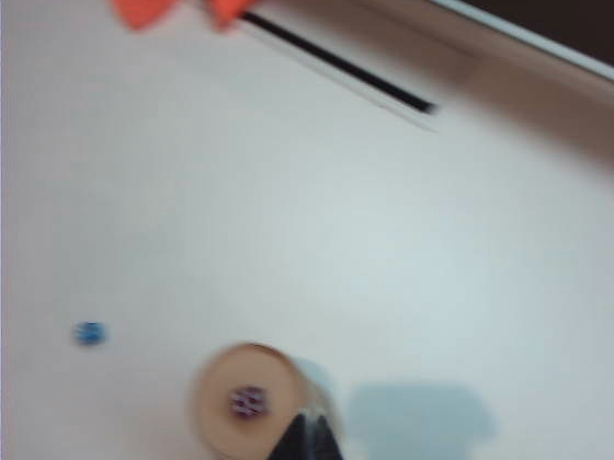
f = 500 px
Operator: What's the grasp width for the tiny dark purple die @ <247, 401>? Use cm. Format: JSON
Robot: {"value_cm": 1.6}
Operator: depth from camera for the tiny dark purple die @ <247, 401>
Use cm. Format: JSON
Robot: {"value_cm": 23.3}
